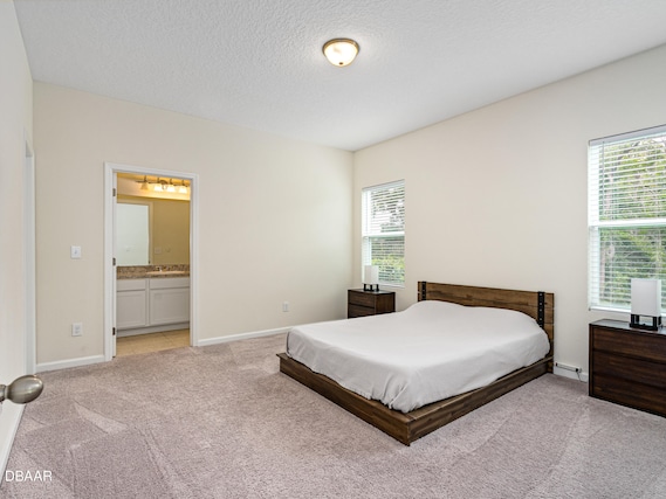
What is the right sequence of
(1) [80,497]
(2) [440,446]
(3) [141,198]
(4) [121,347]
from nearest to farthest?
(1) [80,497] < (2) [440,446] < (4) [121,347] < (3) [141,198]

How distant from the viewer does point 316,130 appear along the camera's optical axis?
475 cm

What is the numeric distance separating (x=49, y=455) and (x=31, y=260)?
75.5 inches

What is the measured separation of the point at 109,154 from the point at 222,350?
7.93 feet

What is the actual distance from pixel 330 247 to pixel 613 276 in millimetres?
3451

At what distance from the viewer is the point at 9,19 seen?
7.29 ft

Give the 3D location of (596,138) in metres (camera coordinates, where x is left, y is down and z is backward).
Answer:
(-2.28, -0.96, -3.13)

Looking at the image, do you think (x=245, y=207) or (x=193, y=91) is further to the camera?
(x=245, y=207)

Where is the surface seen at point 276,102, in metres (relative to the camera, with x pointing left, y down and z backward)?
(0.60, -1.58, -3.87)

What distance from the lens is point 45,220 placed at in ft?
11.2

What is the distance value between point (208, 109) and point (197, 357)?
2.74m

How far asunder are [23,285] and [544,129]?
4.67 metres

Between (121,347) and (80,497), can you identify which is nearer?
(80,497)

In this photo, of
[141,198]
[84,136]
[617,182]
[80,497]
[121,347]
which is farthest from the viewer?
[141,198]

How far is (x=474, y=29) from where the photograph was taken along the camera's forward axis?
2.61 meters

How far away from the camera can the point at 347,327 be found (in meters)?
3.46

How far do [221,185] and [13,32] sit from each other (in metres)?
2.32

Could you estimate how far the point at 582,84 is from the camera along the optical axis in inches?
127

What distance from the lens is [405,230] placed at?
16.0ft

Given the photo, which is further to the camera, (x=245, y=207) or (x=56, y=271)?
(x=245, y=207)

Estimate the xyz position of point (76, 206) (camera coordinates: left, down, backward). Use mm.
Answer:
(2538, -428, -3578)

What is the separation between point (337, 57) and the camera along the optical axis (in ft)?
9.32

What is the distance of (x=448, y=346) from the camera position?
2779 mm
